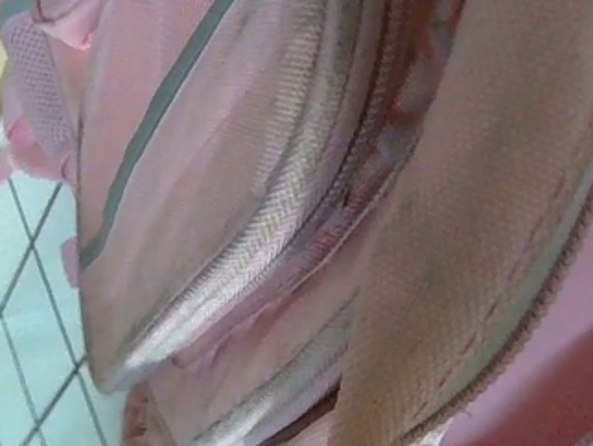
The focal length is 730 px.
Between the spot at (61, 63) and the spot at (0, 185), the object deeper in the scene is the spot at (0, 185).
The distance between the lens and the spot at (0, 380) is 599 millimetres.
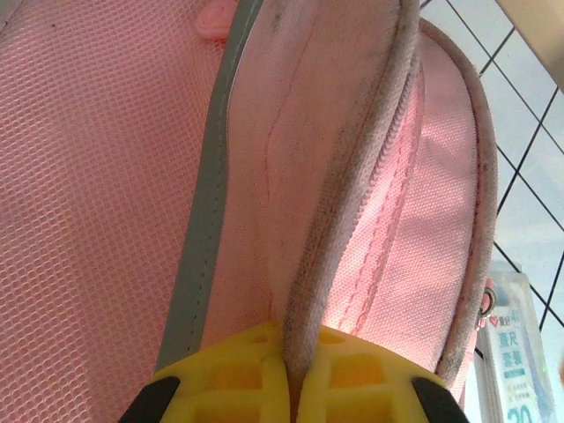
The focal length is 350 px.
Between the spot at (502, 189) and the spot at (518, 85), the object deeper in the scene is the spot at (518, 85).
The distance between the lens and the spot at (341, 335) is 82 millimetres.
